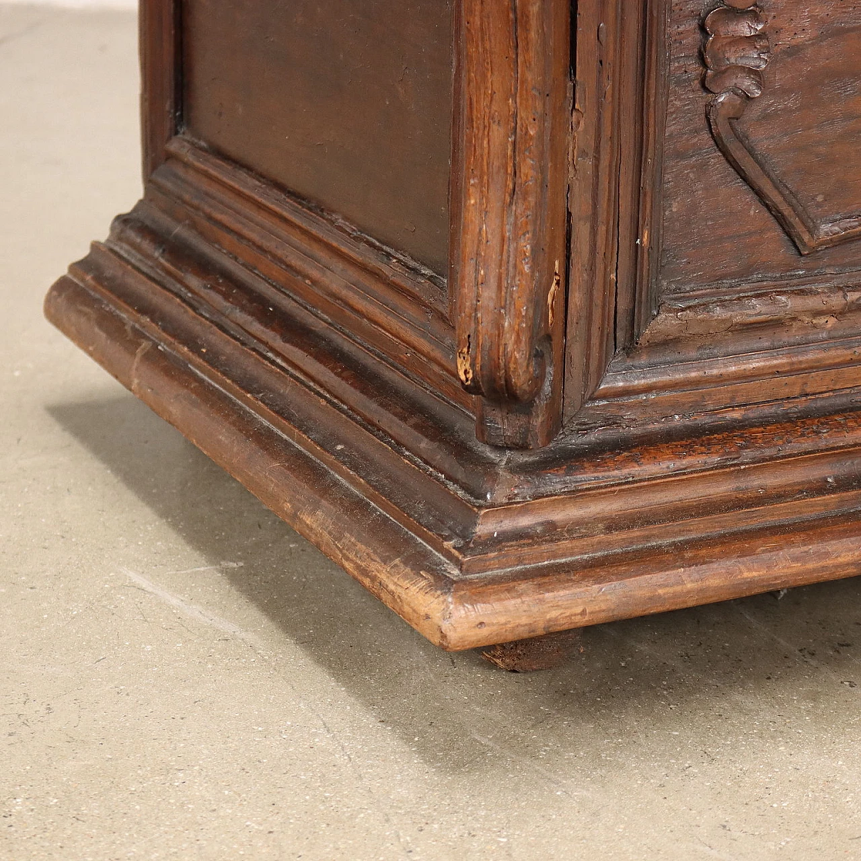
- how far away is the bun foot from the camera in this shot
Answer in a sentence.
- The camera is separated from the bun foot by 176 cm.
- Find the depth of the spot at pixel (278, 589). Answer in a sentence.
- Along the camera's viewing axis, the spot at pixel (278, 589) is 196 cm out.
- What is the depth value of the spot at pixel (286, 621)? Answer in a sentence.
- From the lens, the spot at pixel (286, 621) is about 190 cm away.
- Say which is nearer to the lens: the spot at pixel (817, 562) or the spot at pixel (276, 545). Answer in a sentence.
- The spot at pixel (817, 562) and the spot at pixel (276, 545) differ in depth, and the closer of them is the spot at pixel (817, 562).
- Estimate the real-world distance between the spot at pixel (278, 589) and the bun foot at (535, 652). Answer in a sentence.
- The distance from the spot at pixel (278, 589) to the bun foot at (535, 652) is 30 cm.
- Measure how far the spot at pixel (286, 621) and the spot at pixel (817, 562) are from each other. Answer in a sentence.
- The distance separating the spot at pixel (286, 621) and the spot at pixel (817, 562) is roughly 48 cm.
